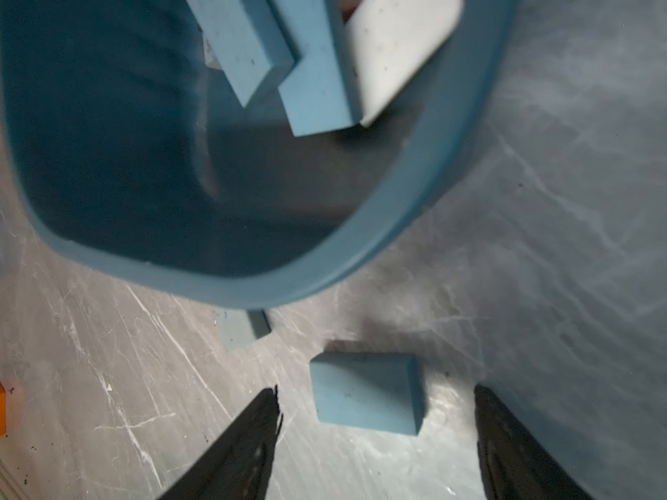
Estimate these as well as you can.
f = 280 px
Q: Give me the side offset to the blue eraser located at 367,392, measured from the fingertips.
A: 0.4 cm to the left
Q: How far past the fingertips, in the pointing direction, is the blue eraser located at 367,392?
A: 0.9 cm
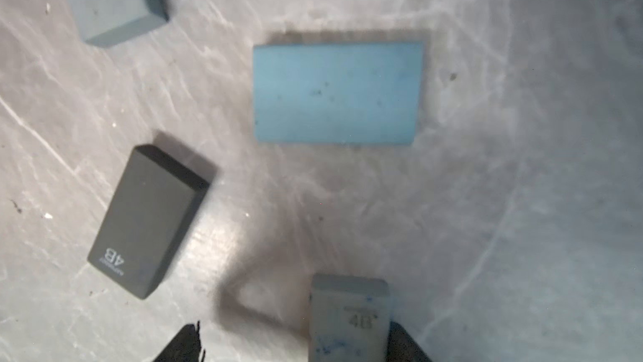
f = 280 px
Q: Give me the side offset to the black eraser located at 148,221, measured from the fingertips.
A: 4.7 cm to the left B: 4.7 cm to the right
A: A
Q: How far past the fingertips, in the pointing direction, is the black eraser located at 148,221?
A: 1.3 cm
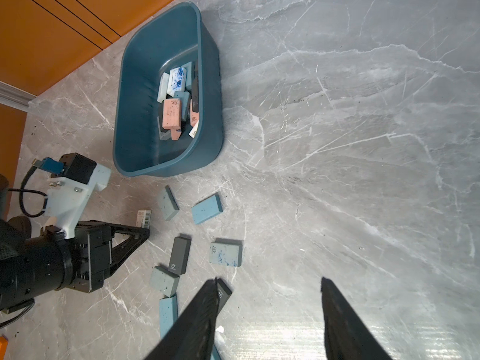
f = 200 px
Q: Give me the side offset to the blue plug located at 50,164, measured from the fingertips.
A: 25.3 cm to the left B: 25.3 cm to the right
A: A
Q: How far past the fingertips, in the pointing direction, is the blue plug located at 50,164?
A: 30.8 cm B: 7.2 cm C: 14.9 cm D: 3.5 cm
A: C
